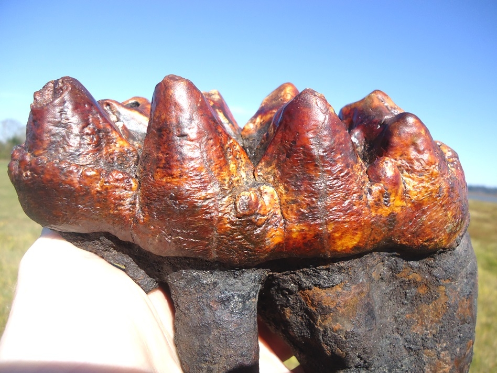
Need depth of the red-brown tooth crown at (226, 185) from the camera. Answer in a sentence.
That's 6.0 inches.

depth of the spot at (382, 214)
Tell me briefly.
6.1 inches, roughly.

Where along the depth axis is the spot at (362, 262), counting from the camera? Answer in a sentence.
I'd say 6.6 inches.

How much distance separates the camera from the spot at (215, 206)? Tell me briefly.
Roughly 5.8 inches from the viewpoint.

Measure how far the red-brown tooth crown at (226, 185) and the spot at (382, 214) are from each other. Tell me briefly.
2.4 inches

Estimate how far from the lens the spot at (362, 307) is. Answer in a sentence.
The depth is 6.6 inches.

